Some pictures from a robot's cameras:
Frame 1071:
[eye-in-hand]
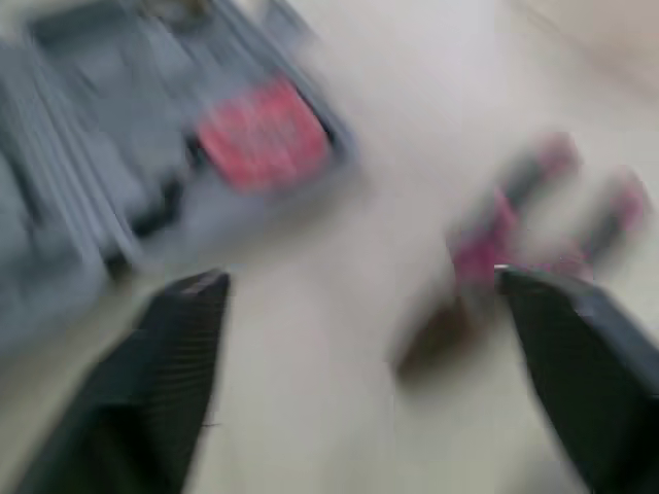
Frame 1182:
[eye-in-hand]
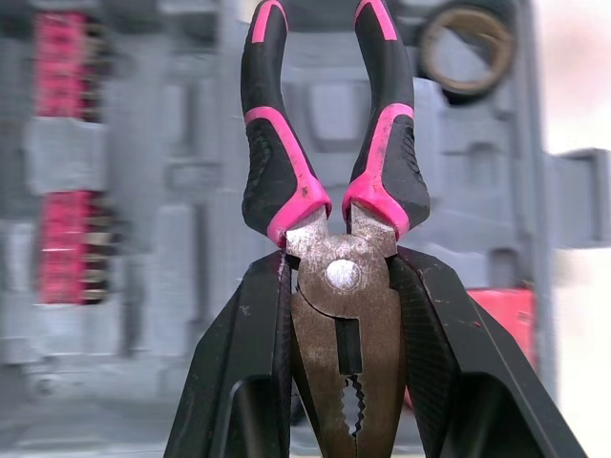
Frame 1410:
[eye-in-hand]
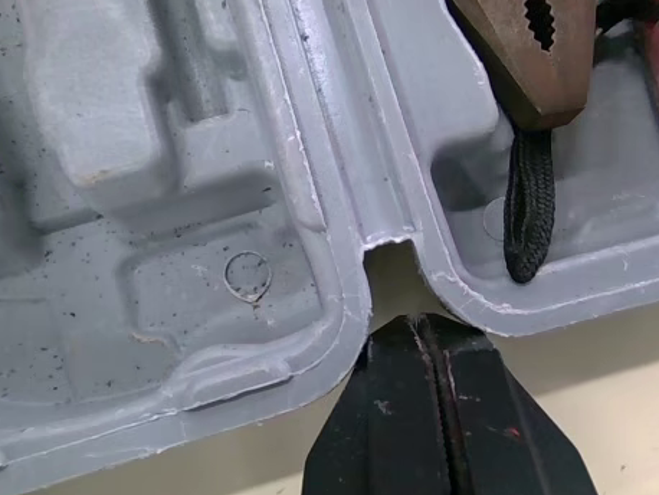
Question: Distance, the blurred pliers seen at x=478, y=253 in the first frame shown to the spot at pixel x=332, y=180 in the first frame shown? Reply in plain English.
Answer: They're about 0.077 m apart.

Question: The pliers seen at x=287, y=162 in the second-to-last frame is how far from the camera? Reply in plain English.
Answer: Close to 0.092 m.

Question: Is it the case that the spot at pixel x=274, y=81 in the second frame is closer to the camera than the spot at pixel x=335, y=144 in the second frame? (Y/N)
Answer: Y.

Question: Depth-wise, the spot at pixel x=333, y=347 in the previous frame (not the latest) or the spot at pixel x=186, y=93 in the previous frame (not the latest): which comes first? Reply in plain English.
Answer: The spot at pixel x=333, y=347 in the previous frame (not the latest) is nearer the lens.

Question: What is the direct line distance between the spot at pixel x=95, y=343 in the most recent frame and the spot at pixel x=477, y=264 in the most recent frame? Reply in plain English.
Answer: roughly 0.068 m

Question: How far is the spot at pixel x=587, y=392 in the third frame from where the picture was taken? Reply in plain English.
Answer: Roughly 0.100 m from the viewpoint.

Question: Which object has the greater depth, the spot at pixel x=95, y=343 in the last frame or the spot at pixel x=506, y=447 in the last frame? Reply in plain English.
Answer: The spot at pixel x=95, y=343 in the last frame lies farther out.

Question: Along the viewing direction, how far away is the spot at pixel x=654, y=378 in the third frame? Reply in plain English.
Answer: 0.100 m or so.

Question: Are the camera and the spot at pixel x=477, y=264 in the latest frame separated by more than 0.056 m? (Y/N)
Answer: Y.

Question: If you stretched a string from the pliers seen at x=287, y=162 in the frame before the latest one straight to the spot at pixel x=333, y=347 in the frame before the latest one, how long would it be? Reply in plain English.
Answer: Approximately 0.044 m.

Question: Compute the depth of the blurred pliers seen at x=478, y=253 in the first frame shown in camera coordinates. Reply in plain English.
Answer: The depth is 0.173 m.

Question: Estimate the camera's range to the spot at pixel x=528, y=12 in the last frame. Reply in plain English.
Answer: Somewhere near 0.090 m.

